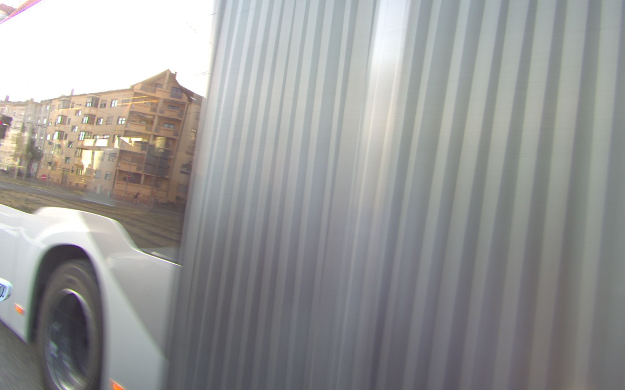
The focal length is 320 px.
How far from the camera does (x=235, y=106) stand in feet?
4.18

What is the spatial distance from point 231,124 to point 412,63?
27.3 inches

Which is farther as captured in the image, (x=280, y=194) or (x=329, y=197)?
(x=280, y=194)

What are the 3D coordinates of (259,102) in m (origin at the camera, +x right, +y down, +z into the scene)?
(-0.21, -0.37, 1.24)

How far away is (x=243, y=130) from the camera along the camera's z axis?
1378 millimetres

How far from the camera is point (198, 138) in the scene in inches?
48.4

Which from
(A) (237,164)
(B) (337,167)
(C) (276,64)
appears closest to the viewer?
(B) (337,167)

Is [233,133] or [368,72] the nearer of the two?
[368,72]

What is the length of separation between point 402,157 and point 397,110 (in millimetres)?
165

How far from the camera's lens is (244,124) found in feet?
4.47

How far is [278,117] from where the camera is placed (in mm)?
1267

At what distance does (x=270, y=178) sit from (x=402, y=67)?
2.03 ft

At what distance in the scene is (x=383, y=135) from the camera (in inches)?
41.7

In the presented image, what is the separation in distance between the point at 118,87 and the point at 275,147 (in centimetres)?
411

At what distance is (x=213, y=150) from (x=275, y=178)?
0.26 m

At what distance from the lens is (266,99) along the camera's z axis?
1253 millimetres

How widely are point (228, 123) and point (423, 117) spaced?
0.77m

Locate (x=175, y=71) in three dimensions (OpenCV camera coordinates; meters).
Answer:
(-0.66, -0.61, 1.55)

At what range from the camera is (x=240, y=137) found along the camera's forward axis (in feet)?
4.49

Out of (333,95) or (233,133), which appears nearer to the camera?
(333,95)

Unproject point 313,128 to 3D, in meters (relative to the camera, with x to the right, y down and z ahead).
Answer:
(0.00, -0.29, 1.29)

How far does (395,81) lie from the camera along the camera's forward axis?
103 cm

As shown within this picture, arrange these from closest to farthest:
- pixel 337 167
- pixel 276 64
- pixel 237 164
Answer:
pixel 337 167, pixel 276 64, pixel 237 164
